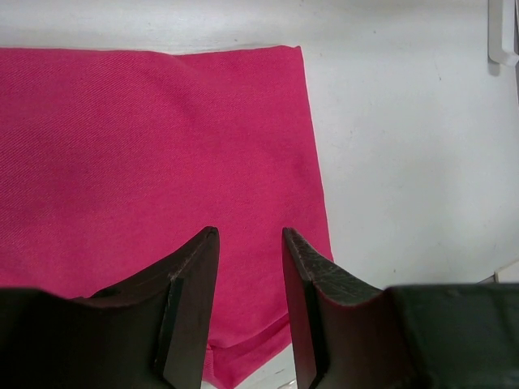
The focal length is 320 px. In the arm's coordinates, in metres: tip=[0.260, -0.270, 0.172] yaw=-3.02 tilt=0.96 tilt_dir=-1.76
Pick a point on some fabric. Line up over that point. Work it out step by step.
Fabric: pixel (132, 150)
Going straight down, the gripper lands at: (188, 218)
Offset right in the picture ≈ -0.047 m
Offset up in the picture ≈ 0.058 m
Picture right, in the arm's axes = (cos(yaw), sin(yaw)) = (cos(-3.02), sin(-3.02)) = (-0.993, -0.121)
Picture up, in the arm's axes = (-sin(yaw), cos(yaw)) = (0.121, -0.993)
Move = offset right × picture right + offset up × picture up = -0.047 × (-0.993, -0.121) + 0.058 × (0.121, -0.993) = (0.054, -0.052) m
New position = tip + move = (0.260, -0.270) + (0.054, -0.052) = (0.314, -0.322) m
Length of the move = √(0.054² + (-0.052)²) = 0.075 m
Lined up before moving (within 0.02 m)? 0.075 ≥ 0.02, so no
